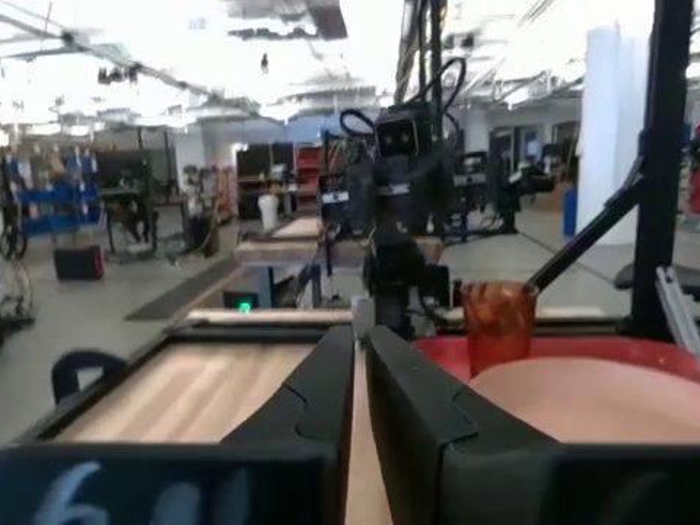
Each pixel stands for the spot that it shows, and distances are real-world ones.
1. Based on this photo, what's the distance between pixel (x=374, y=85) and pixel (x=110, y=206)? Use a full sentence.
Pixel (x=374, y=85) and pixel (x=110, y=206) sit about 3.16 m from each other.
2. Give the depth of pixel (x=374, y=85) relative to the camera. Use a full sentence.
The distance between the camera and pixel (x=374, y=85) comes out to 5.13 m.
3. Is pixel (x=22, y=425) nearer the camera than pixel (x=218, y=241), or is it the reverse? Use a full sentence.
Of pixel (x=22, y=425) and pixel (x=218, y=241), the one in front from the camera's view is pixel (x=22, y=425).
4. Determine the distance from pixel (x=218, y=241) to pixel (x=22, y=425). Use a full sentence.
Measured point to point, pixel (x=218, y=241) and pixel (x=22, y=425) are 3.29 m apart.
5. For the log: distance between pixel (x=152, y=165) and pixel (x=117, y=47)? Use a full sentence.
As the crow flies, pixel (x=152, y=165) to pixel (x=117, y=47) is 1.25 m.
